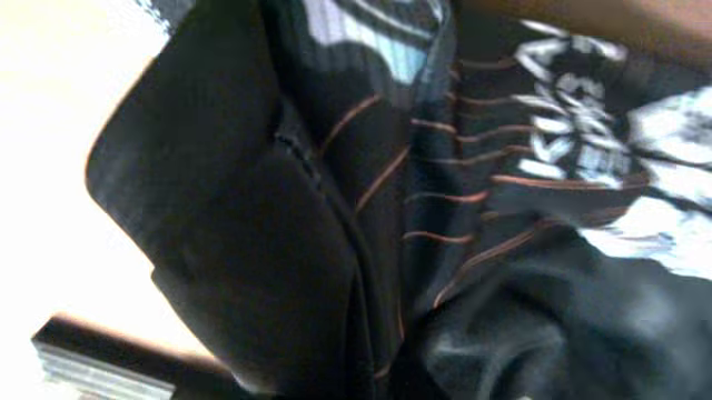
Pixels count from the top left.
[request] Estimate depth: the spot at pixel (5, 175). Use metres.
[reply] About 0.184 meters
